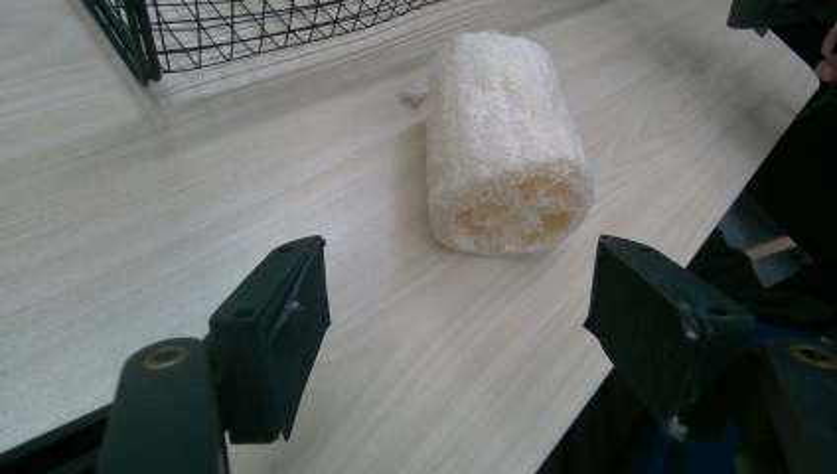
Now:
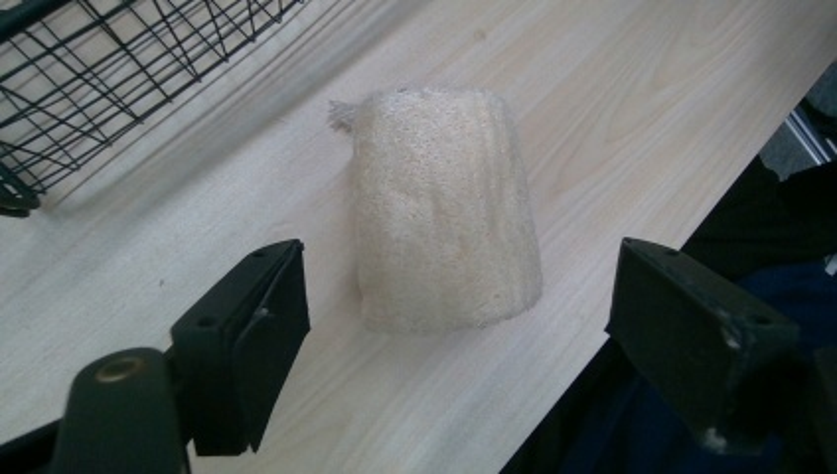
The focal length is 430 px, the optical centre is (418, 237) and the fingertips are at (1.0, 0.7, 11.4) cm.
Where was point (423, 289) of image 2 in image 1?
[502, 141]
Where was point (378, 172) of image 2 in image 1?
[458, 77]
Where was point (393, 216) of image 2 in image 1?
[471, 102]
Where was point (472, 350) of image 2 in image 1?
[520, 302]
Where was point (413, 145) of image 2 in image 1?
[488, 55]
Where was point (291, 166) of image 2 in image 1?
[363, 119]
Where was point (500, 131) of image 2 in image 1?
[551, 66]
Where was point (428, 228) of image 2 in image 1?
[502, 105]
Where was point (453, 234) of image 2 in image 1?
[524, 105]
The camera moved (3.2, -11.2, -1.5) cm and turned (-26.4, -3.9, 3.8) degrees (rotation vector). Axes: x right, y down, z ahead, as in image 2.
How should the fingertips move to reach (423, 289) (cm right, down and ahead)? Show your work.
Match in image 1: (502, 141)
Lens distortion: small
Without the rotation = (502, 141) rotated by (26.4, 3.9, -3.8) degrees = (543, -125)
Parallax in y = -125 - 289 = -414 px
Pixels from centre = -125 - 237 = -362 px
Depth = (focal length * move down - pixels from centre * move ahead) / parallax = (430 * (-11.2) - (-362) * (-1.5)) / (-414) = (-4816 - 543) / (-414) = -5359 / (-414) = 12.9 cm
Right of the camera = (x - centre x) * depth / focal length = (423 - 418) * 12.9 / 430 = 0.1 cm
Down from the camera = (y - centre y) * depth / focal length = (289 - 237) * 12.9 / 430 = 1.6 cm
Offset = (right, down, depth) - fingertips = (0.1, 1.6, 12.9) - (1.0, 0.7, 11.4) = (-0.9, 0.9, 1.5) cm
Would closing now pinch that exact spot? maybe
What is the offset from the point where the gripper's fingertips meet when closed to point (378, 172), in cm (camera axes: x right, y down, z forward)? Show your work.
Match in image 1: (458, 77)
Lens distortion: small
Without the rotation = (458, 77) rotated by (26.4, 3.9, -3.8) degrees = (486, -230)
Parallax in y = -230 - 172 = -402 px
Pixels from centre = -230 - 237 = -467 px
Depth = (focal length * move down - pixels from centre * move ahead) / parallax = (430 * (-11.2) - (-467) * (-1.5)) / (-402) = (-4816 - 700.5) / (-402) = -5516.5 / (-402) = 13.7 cm
Right of the camera = (x - centre x) * depth / focal length = (378 - 418) * 13.7 / 430 = -1.3 cm
Down from the camera = (y - centre y) * depth / focal length = (172 - 237) * 13.7 / 430 = -2.1 cm
Offset = (right, down, depth) - fingertips = (-1.3, -2.1, 13.7) - (1.0, 0.7, 11.4) = (-2.3, -2.8, 2.3) cm
Would closing now pinch that exact spot? no
